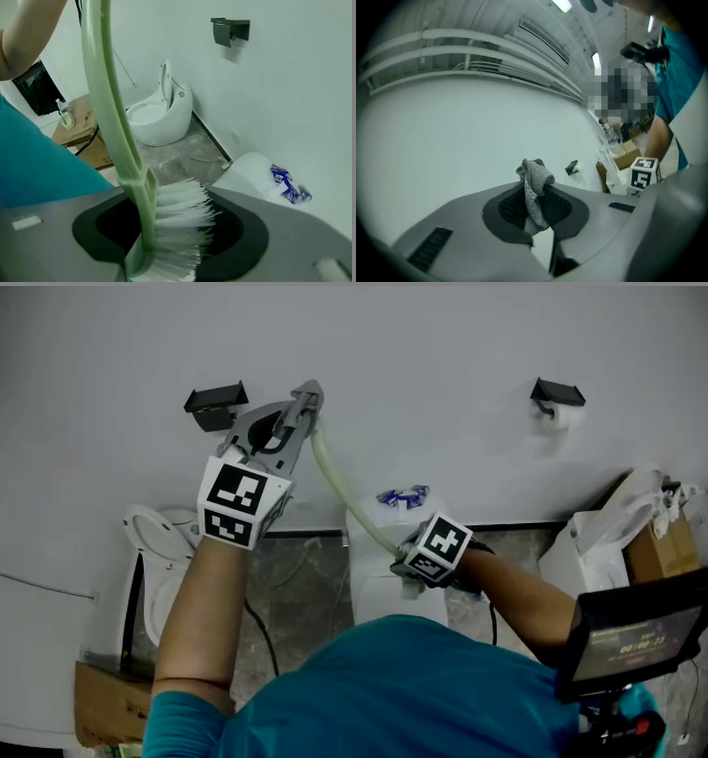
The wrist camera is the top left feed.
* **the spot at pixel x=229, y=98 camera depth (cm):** 79.8
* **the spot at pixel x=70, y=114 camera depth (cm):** 97.1
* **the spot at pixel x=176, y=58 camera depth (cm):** 128.6
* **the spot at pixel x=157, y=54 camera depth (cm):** 132.2
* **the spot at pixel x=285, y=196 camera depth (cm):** 36.3
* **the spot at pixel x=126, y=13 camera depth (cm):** 89.1
